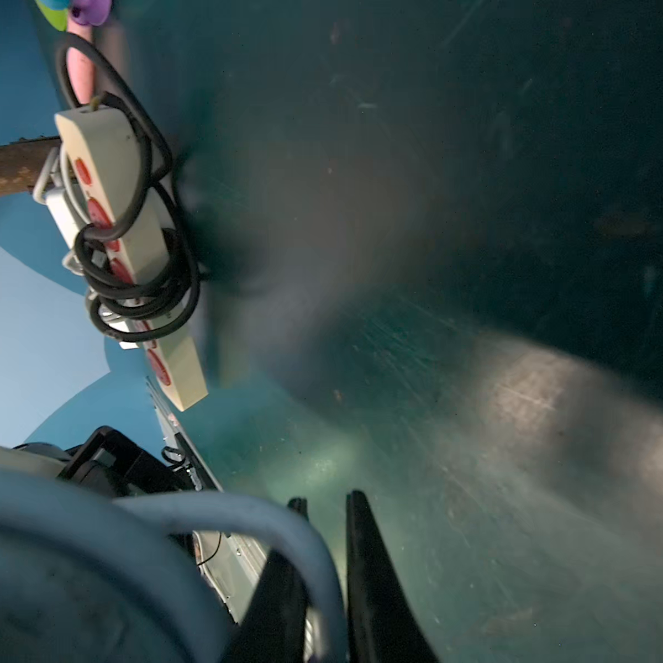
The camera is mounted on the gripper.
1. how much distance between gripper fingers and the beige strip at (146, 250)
9.3 inches
